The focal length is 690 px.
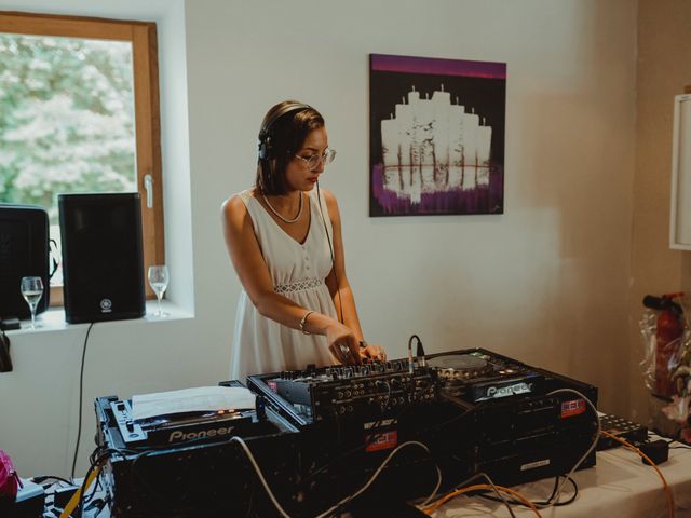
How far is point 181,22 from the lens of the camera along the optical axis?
107 inches

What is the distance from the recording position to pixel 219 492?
118 centimetres

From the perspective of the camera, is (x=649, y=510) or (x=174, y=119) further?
(x=174, y=119)

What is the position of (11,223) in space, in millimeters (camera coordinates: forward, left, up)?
(2562, 1237, 130)

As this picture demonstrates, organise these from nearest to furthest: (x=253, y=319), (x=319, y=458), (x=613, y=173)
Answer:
1. (x=319, y=458)
2. (x=253, y=319)
3. (x=613, y=173)

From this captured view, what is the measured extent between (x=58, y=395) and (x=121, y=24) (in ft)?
5.18

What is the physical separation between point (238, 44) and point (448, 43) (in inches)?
38.8

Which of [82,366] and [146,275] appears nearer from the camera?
[82,366]

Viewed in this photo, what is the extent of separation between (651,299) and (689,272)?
0.72ft

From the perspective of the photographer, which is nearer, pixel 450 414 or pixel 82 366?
pixel 450 414

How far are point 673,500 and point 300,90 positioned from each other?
2.07m

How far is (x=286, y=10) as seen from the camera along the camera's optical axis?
9.30ft

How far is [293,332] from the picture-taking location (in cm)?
203

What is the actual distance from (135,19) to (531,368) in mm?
2329

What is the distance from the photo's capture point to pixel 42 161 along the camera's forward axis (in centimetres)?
295

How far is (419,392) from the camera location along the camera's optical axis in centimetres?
135

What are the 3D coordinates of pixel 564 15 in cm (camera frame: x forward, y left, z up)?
(340, -107, 120)

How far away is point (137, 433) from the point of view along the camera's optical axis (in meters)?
1.22

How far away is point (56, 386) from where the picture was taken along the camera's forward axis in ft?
8.45

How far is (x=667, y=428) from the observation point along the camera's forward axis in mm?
3395

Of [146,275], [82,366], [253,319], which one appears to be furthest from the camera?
[146,275]

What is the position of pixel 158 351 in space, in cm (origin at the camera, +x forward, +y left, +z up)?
(272, 74, -36)

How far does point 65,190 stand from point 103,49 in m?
0.63
